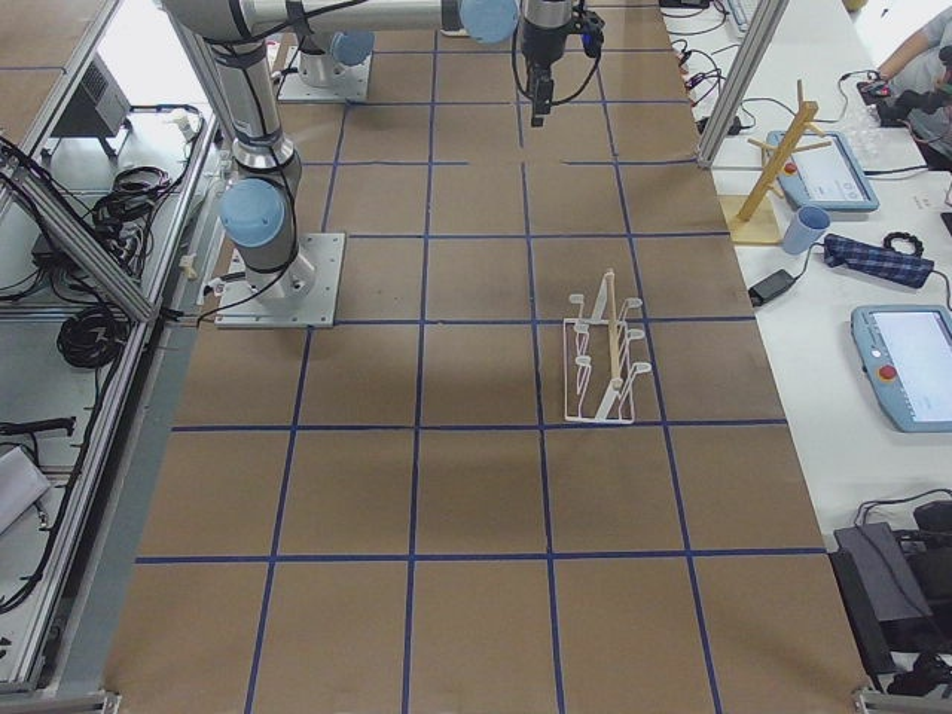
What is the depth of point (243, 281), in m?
1.206
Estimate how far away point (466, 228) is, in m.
1.308
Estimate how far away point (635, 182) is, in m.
1.383
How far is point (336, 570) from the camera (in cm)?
93.5
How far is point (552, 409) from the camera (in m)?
1.076
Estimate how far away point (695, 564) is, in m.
0.935
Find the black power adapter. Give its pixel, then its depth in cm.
(780, 280), 129.8 cm
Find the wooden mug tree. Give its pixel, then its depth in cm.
(751, 217), 140.0 cm
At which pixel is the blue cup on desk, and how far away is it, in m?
(809, 222), 1.306 m
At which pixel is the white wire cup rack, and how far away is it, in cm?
(600, 372), 110.9 cm
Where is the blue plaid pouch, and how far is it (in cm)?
(900, 259), 129.8 cm
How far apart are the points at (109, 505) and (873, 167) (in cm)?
251.4
